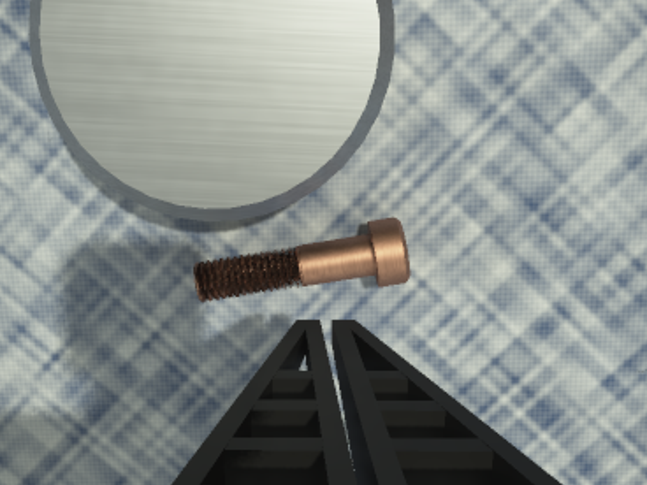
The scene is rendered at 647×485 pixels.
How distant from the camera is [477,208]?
202 millimetres

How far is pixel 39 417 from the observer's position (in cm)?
21.3

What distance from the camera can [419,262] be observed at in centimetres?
20.5

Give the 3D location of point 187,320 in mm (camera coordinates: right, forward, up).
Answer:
(-41, 207, -24)

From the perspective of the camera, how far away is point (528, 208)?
20.3 cm

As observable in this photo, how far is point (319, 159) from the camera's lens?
0.529 feet

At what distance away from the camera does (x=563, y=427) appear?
0.724 ft

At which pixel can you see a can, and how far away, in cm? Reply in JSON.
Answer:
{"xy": [211, 30], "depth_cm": 15.3}

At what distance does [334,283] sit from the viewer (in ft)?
0.68

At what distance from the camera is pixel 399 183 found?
7.85 inches

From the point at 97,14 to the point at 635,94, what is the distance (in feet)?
0.47

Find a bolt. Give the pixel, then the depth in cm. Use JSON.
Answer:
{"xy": [310, 264], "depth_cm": 18.9}

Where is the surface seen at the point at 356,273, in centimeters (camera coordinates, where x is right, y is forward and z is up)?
(0.9, 19.1, -0.8)
